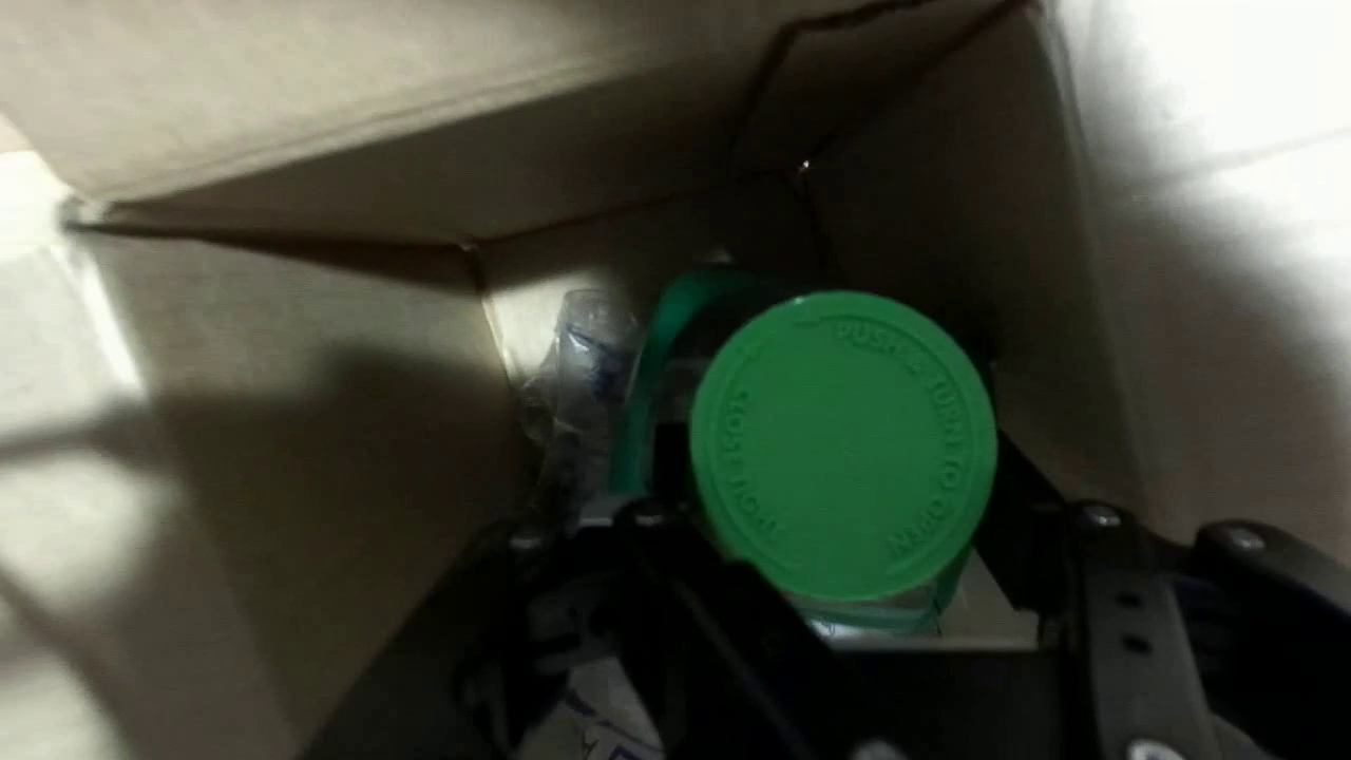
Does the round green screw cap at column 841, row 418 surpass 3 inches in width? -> No
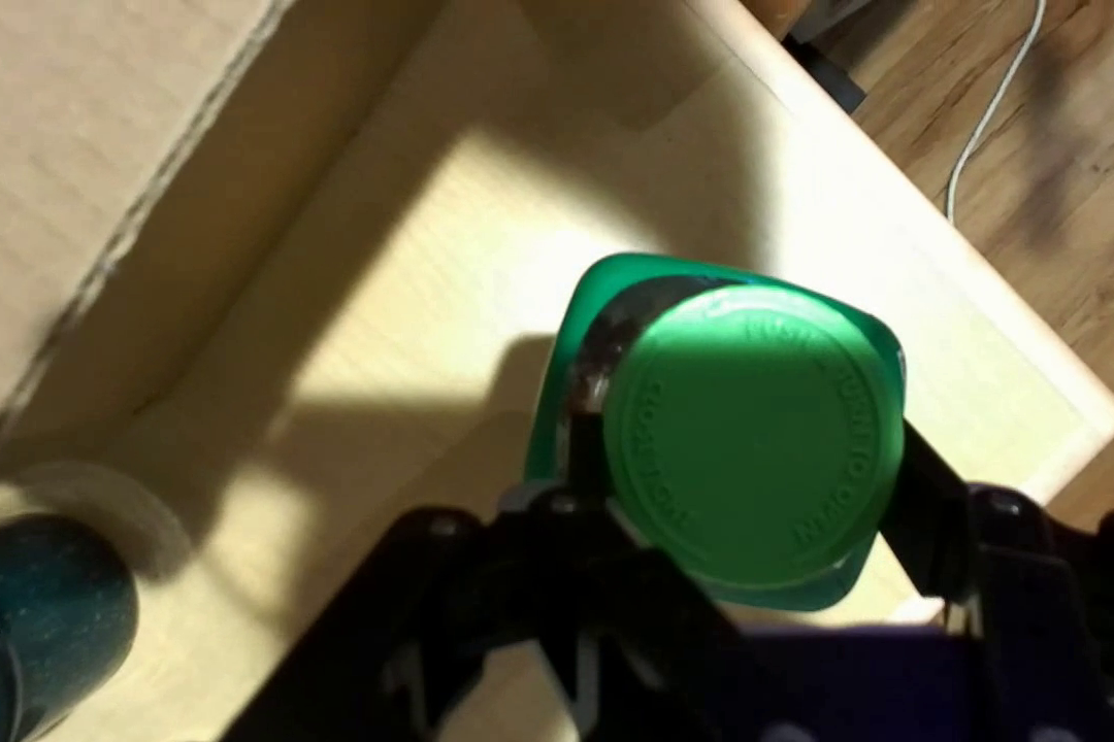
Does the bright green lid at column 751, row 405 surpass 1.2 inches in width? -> Yes
